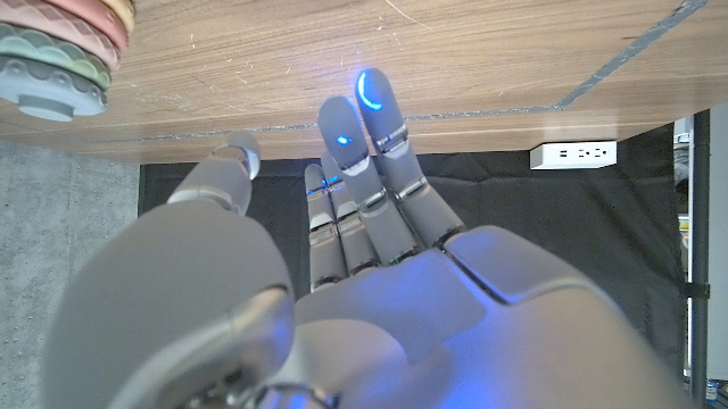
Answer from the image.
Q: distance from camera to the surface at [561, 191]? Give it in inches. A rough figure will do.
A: about 24in
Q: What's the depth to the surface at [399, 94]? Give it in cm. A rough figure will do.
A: about 35cm
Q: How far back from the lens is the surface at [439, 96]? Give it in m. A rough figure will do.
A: about 0.36m
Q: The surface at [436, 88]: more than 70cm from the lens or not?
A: no
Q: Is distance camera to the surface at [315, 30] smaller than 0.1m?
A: no
